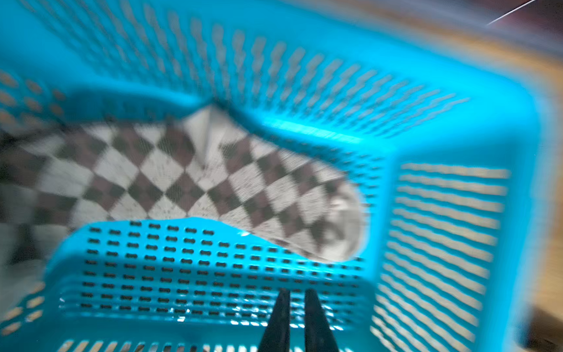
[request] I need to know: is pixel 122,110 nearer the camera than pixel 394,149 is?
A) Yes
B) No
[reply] A)
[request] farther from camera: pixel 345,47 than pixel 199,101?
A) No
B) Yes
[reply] A)
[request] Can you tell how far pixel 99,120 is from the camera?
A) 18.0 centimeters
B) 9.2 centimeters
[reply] A)
